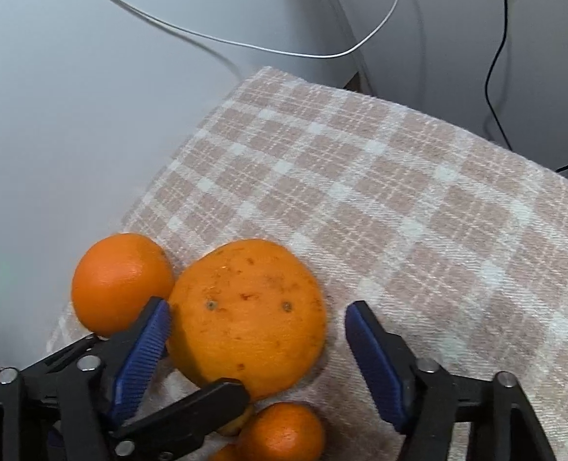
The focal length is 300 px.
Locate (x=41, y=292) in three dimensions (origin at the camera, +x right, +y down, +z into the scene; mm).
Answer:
(-238, 64, 222)

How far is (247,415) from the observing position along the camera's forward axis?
12.1 centimetres

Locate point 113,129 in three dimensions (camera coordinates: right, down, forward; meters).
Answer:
(-0.145, -0.087, 0.218)

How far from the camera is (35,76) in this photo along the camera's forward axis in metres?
0.147

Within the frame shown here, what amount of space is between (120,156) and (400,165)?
225 millimetres

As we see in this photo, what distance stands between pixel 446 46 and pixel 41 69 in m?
0.405

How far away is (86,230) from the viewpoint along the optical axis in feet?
0.780

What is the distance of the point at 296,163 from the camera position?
0.197 m

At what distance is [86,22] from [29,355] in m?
0.348

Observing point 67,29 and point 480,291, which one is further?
point 67,29

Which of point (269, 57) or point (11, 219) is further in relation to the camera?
point (269, 57)

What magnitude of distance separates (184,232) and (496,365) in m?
0.212

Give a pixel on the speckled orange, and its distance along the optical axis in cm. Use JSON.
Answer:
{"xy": [248, 316], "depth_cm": 10.7}

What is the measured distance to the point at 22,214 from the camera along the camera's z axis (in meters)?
0.184

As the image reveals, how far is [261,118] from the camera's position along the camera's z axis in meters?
0.233

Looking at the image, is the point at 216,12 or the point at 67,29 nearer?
the point at 67,29

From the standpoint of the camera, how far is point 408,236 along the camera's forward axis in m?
0.144

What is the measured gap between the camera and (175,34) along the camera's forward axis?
21.4 cm
